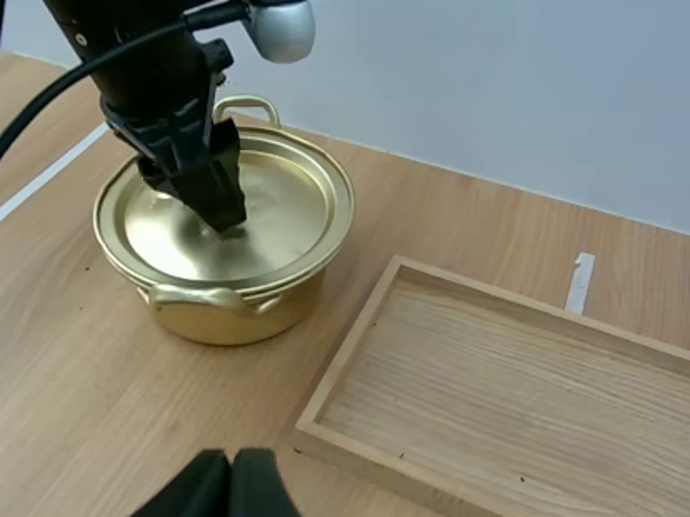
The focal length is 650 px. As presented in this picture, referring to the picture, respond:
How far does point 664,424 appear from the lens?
0.39 metres

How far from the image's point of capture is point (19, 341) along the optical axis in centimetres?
42.6

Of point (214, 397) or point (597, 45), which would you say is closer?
point (214, 397)

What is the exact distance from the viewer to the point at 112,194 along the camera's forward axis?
42.8 cm

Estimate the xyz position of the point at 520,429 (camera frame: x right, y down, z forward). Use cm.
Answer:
(10.5, 10.2, 38.6)

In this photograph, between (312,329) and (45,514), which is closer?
(45,514)

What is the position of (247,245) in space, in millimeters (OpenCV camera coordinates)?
(-60, -7, 396)

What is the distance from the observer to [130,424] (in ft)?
1.26

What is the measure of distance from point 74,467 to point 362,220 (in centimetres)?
28.5

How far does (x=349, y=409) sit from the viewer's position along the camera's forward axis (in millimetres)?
390

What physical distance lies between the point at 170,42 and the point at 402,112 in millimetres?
289

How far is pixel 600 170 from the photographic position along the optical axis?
530 millimetres

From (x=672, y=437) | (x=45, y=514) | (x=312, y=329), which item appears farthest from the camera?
(x=312, y=329)

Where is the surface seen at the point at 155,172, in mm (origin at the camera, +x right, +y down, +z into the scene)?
(-112, -50, 380)

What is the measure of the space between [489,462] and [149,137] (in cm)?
26.0

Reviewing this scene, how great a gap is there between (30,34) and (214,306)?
0.50 metres

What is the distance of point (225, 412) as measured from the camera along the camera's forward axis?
393mm

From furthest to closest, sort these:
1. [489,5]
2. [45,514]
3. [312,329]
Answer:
[489,5] → [312,329] → [45,514]

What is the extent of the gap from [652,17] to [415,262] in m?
0.22

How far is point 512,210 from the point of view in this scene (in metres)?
0.55

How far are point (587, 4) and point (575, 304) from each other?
20.6 centimetres

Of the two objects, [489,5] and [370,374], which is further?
[489,5]

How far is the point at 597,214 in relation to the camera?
0.55 meters
